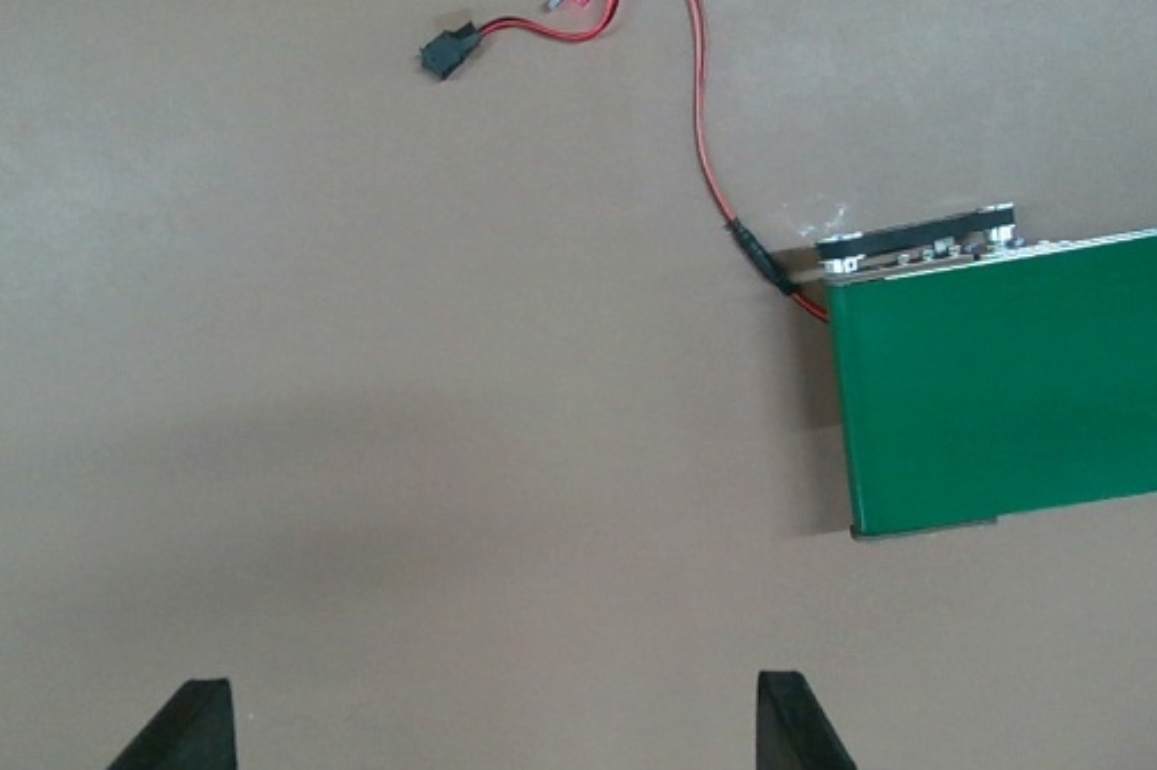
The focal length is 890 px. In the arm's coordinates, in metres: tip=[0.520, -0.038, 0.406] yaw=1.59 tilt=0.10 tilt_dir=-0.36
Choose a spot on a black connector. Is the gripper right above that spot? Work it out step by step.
Black connector: at (450, 46)
Where the gripper would land: (565, 339)
Offset right in the picture ≈ -0.067 m
Offset up in the picture ≈ 0.179 m
Picture right, in the arm's axes = (cos(yaw), sin(yaw)) = (cos(1.59), sin(1.59)) = (-0.019, 1.000)
Picture up, in the arm's axes = (-sin(yaw), cos(yaw)) = (-1.000, -0.019)
Move = offset right * picture right + offset up * picture up = -0.067 * (-0.019, 1.000) + 0.179 * (-1.000, -0.019) = (-0.178, -0.070) m
New position = tip + move = (0.520, -0.038) + (-0.178, -0.070) = (0.342, -0.108) m
Length of the move = sqrt((-0.178)^2 + (-0.070)^2) = 0.191 m
Lined up (within 0.02 m)? 0.191 >= 0.02, so no
